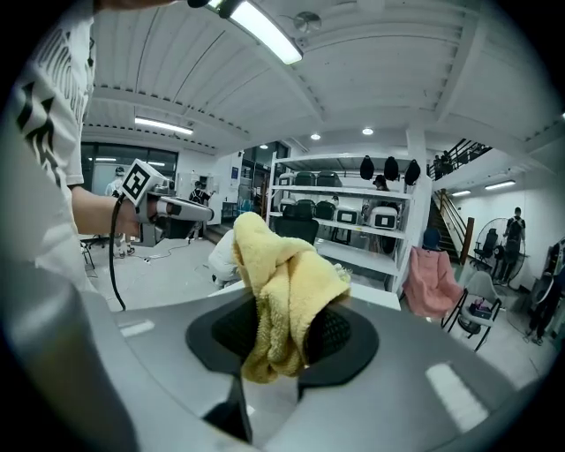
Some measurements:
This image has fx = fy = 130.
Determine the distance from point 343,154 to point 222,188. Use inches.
About 177.0 in.

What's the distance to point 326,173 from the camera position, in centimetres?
About 171.6 cm.

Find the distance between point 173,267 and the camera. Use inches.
About 72.3 in.

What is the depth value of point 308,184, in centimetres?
About 186.1 cm.

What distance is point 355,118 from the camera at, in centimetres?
About 177.1 cm.

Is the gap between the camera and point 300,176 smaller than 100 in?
Yes.

